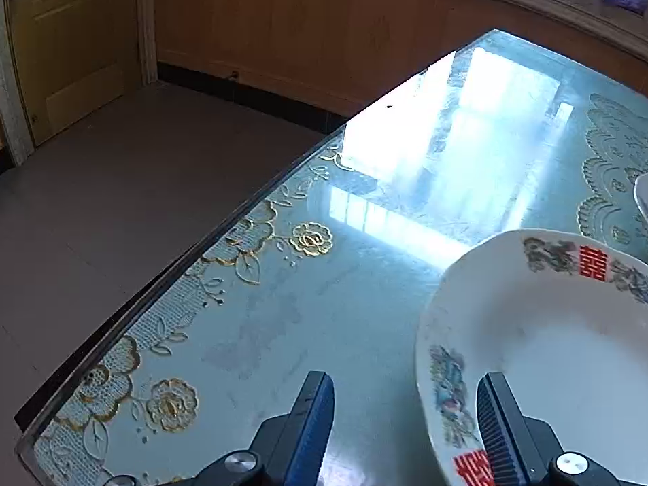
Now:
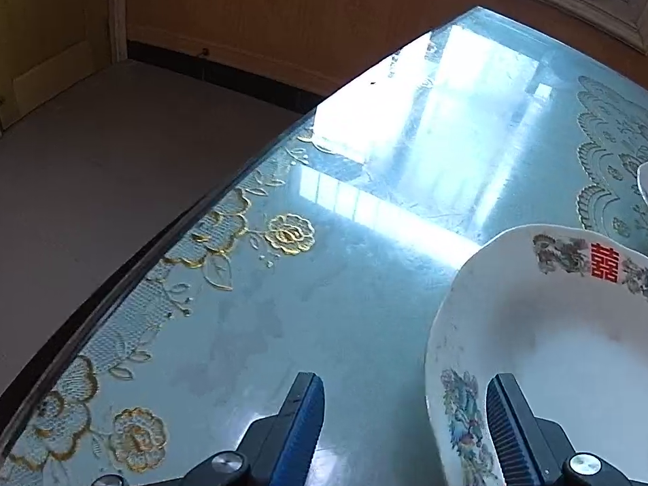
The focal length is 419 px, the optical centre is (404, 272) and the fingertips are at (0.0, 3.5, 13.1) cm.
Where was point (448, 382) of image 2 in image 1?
[436, 355]
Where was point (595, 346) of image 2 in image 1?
[584, 341]
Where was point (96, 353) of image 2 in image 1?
[139, 333]
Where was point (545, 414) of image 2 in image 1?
[533, 414]
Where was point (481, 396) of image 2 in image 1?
[469, 381]
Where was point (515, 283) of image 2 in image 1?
[505, 281]
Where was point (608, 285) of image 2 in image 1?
[596, 284]
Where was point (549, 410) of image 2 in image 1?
[537, 407]
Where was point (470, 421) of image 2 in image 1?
[454, 390]
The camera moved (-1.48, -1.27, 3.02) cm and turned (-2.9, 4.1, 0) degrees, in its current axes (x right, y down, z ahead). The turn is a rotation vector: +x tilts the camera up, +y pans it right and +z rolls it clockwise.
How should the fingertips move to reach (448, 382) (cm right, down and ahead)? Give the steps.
Same point in image 1: (436, 355)
Lens distortion: small
Corrected for the turn = (436, 355) rotated by (2.9, -4.1, 0) degrees = (406, 333)
Parallax in y = 333 − 382 = -49 px
Pixels from centre = 333 − 272 = 61 px
Depth = (focal length × move down − pixels from centre × move ahead) / parallax = (419 × (-1.27) − 61 × 3.02) / (-49) = (-532.13 − 184.22) / (-49) = -716.35 / (-49) = 14.6 cm
Right of the camera = (x − centre x) × depth / focal length = (448 − 404) × 14.6 / 419 = 1.5 cm
Down from the camera = (y − centre y) × depth / focal length = (382 − 272) × 14.6 / 419 = 3.8 cm
From the fingertips = (right, down, depth) − fingertips = (1.5, 3.8, 14.6) − (0.0, 3.5, 13.1) = (1.5, 0.3, 1.5) cm
Would the fingertips close on that exact spot? maybe
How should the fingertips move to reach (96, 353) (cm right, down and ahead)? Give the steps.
Same point in image 1: (139, 333)
Lens distortion: too large to triangulate
Depth by eye ≈ 14.6 cm
Right of the camera ≈ -13.7 cm
Down from the camera ≈ 3.6 cm
From the fingertips = (right, down, depth) − fingertips = (-13.7, 3.6, 14.6) − (0.0, 3.5, 13.1) = (-13.7, 0.1, 1.5) cm
Would the fingertips close on that exact spot? no
